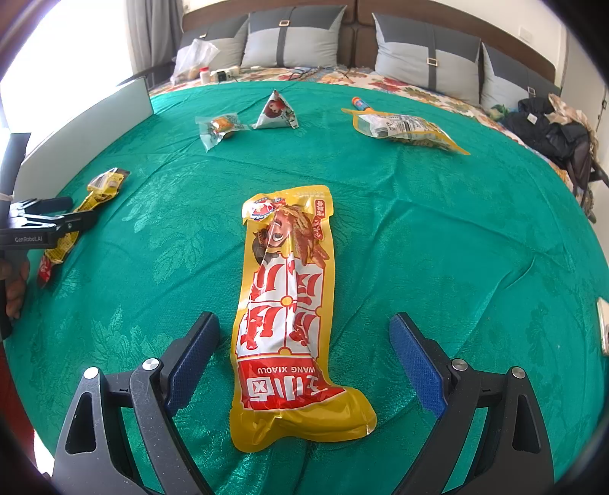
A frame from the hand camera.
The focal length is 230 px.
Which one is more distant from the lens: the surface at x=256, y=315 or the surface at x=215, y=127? surface at x=215, y=127
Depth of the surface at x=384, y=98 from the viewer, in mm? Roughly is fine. 367
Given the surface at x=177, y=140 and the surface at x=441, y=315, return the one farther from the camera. surface at x=177, y=140
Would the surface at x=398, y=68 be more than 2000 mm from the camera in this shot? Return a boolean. False
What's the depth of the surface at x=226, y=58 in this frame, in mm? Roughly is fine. 979
